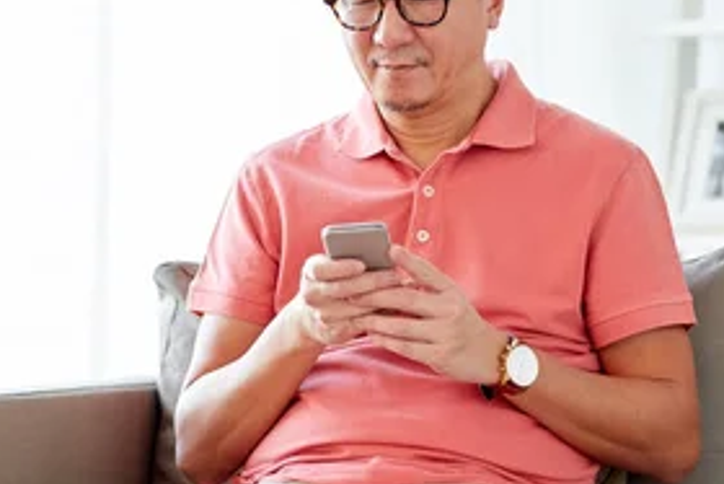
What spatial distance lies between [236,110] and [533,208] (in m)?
1.12

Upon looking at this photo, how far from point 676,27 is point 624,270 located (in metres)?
1.38

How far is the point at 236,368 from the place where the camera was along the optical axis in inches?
95.0

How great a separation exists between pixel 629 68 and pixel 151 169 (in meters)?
0.95

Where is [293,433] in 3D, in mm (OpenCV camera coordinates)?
(-71, 197, 2404)

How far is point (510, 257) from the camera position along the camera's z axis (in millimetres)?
2402

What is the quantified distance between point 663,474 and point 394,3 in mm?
559

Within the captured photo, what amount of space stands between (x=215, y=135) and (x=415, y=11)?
3.58 ft

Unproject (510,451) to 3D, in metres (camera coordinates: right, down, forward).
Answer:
(0.15, 0.21, 2.33)

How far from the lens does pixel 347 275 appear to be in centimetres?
221

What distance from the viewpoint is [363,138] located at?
251cm

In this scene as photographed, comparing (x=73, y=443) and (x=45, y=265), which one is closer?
(x=73, y=443)

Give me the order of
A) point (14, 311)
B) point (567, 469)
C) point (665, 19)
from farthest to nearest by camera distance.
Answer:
1. point (665, 19)
2. point (14, 311)
3. point (567, 469)

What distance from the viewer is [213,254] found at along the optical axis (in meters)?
2.56

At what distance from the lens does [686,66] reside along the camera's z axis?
3.80 meters

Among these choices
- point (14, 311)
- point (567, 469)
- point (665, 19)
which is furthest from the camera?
point (665, 19)

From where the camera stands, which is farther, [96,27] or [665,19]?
[665,19]

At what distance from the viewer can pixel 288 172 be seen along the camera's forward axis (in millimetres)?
2530

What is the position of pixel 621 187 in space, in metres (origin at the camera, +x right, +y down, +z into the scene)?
(0.27, -0.06, 2.42)

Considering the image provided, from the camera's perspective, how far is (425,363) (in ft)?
7.52

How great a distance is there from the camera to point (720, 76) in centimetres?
389

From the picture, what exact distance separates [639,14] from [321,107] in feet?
2.25
